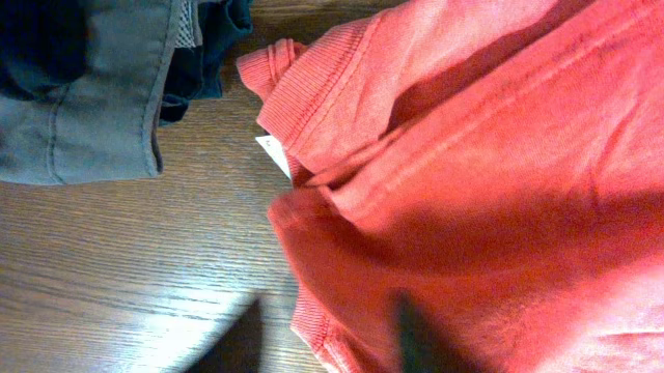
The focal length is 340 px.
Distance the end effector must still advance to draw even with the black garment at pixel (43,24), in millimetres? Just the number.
46

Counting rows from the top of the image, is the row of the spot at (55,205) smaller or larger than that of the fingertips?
smaller

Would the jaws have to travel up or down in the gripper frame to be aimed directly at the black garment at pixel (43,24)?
up

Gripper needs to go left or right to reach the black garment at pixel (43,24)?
left

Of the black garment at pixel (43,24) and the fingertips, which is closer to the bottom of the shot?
the fingertips

